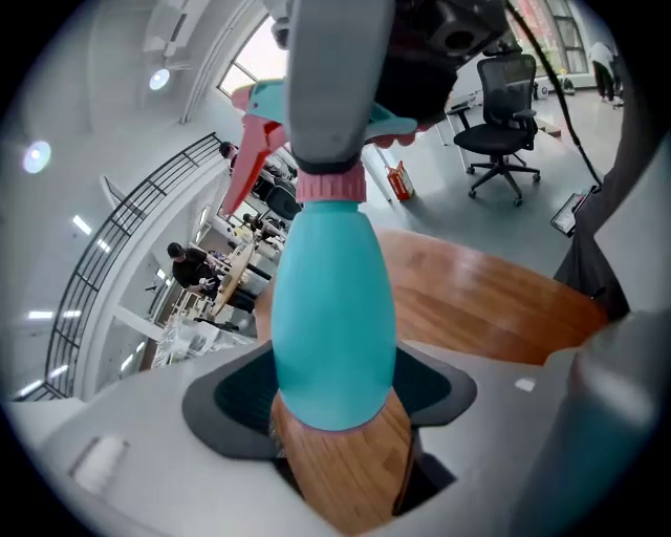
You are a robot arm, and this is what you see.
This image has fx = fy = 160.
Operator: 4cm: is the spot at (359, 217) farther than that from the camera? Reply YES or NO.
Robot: YES
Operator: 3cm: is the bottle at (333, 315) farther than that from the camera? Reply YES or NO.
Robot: YES
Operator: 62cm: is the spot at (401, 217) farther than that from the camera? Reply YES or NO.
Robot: YES
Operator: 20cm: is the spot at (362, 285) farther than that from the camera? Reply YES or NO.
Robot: NO
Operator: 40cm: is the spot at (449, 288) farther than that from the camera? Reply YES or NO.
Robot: NO
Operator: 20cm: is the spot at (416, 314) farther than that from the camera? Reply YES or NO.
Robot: YES
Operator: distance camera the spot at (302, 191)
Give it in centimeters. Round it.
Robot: Close to 8cm.
